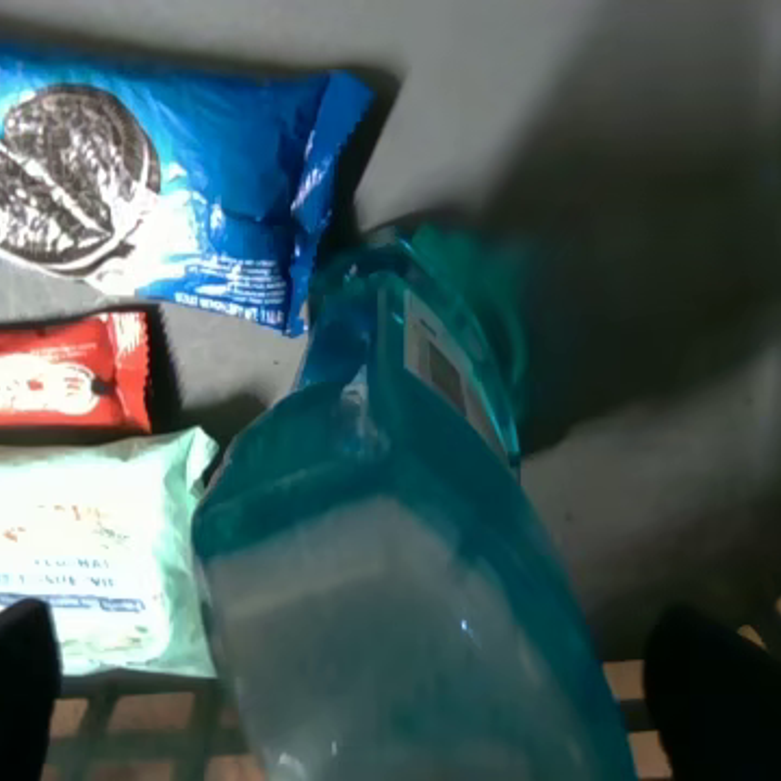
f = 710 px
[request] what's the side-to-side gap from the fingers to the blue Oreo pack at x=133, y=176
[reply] Estimate: 47 millimeters left.
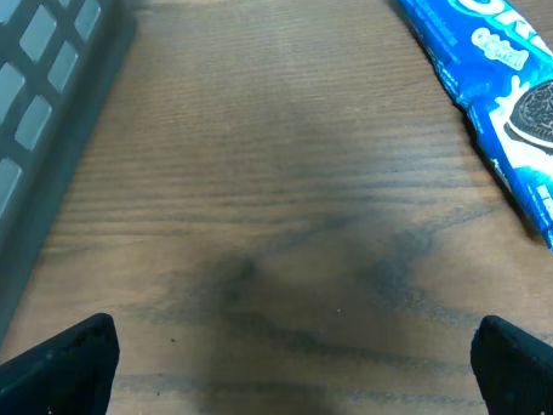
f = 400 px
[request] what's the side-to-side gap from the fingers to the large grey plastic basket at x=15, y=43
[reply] Estimate: 120 millimeters left.
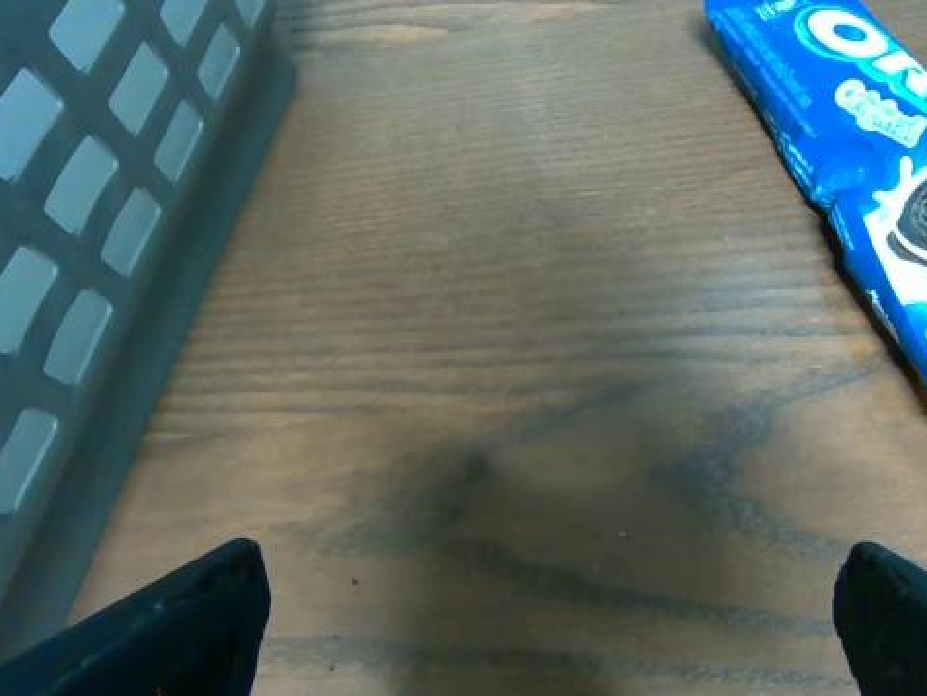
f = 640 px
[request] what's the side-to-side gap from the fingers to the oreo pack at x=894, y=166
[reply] Estimate: 109 millimeters right.
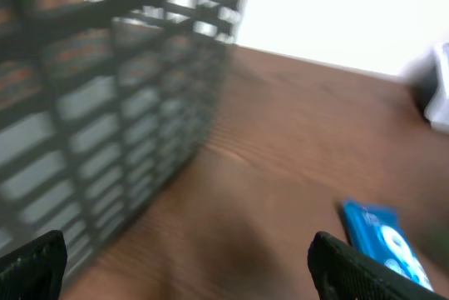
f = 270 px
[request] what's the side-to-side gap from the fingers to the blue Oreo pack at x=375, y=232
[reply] Estimate: 184 millimeters right.
